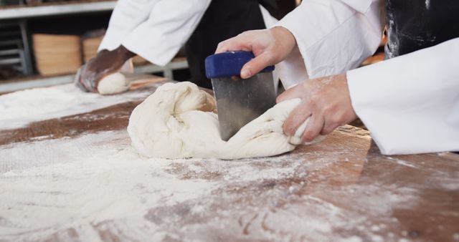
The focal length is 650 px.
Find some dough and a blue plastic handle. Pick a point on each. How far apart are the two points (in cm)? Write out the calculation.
Dough: at (199, 127), depth ≈ 109.7 cm
Blue plastic handle: at (229, 64), depth ≈ 102.9 cm
Gap in the image plane ≈ 11.4 cm
Depth gap = 109.7 - 102.9 = 6.8 cm
Distance = √(gap in the image plane² + depth gap²) = √(11.4² + 6.8²) = 13.3 cm
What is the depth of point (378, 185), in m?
0.902
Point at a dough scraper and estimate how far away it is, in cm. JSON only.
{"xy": [238, 91], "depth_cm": 106.0}
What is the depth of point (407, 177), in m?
0.922
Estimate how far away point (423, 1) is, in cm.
114.0
